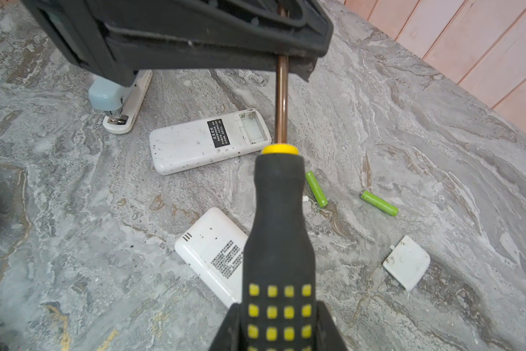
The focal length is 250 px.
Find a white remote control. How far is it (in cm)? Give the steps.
Position in the image: (187, 146)
Edge pixels: (151, 154), (265, 125)
Apparent size = √((265 − 151)² + (154 − 125)²) = 118 px
True size ≈ 13.1 cm
Depth = focal length × true size ÷ apparent size = 250 × 13.1 ÷ 118 = 27.8 cm
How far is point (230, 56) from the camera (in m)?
0.10
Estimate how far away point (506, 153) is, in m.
0.38
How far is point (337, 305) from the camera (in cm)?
23.7
